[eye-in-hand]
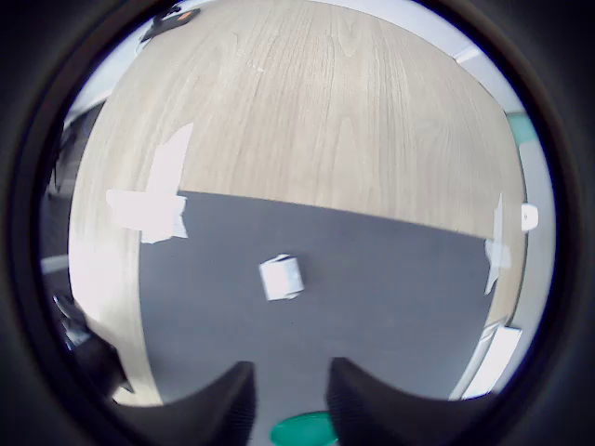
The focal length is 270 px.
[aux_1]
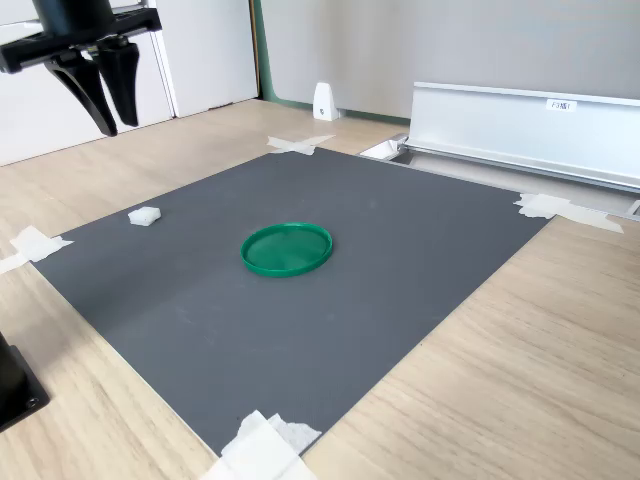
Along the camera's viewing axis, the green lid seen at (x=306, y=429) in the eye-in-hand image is 184 mm out.
